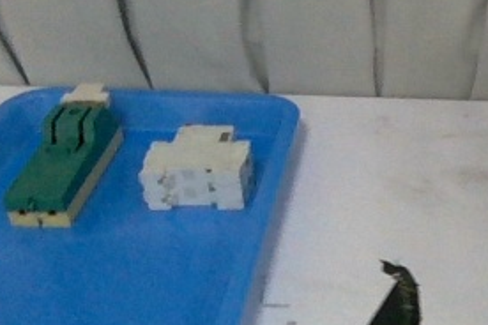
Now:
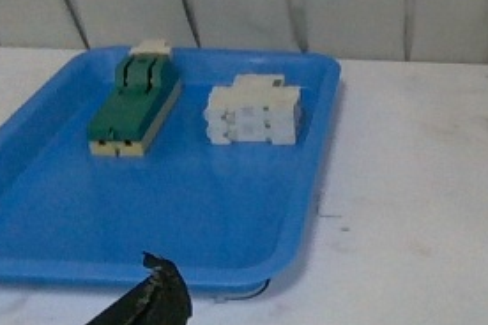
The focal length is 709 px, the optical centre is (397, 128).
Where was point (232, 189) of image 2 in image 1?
[167, 270]
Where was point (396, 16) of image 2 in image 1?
[364, 51]
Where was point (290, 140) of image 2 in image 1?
[238, 204]
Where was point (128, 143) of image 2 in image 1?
[52, 213]
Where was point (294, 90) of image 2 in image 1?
[243, 147]
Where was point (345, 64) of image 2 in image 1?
[307, 104]
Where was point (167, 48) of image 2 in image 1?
[104, 94]
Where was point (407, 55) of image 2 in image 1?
[378, 91]
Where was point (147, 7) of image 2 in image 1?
[87, 42]
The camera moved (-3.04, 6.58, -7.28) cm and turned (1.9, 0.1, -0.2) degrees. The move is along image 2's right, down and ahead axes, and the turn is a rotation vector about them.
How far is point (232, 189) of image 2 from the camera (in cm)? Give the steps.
Same point in image 1: (167, 270)
Lens distortion: small
With the camera's turn undone = (167, 270) rotated by (-1.9, -0.1, 0.2) degrees = (163, 294)
Disparity in y = 294 − 189 = 105 px
Pixels from centre = 294 − 128 = 166 px
Depth = (focal length × move down − pixels from centre × move ahead) / disparity = (709 × 6.58 − 166 × (-7.28)) / 105 = (4665.22 − (-1208.48)) / 105 = 5873.7 / 105 = 55.9 cm
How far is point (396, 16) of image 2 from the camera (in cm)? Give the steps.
Same point in image 1: (364, 51)
Lens distortion: small
With the camera's turn undone = (364, 51) rotated by (-1.9, -0.1, 0.2) degrees = (363, 75)
Disparity in y = 75 − 16 = 59 px
Pixels from centre = 75 − 128 = -53 px
Depth = (focal length × move down − pixels from centre × move ahead) / disparity = (709 × 6.58 − (-53) × (-7.28)) / 59 = (4665.22 − 385.84) / 59 = 4279.38 / 59 = 72.5 cm
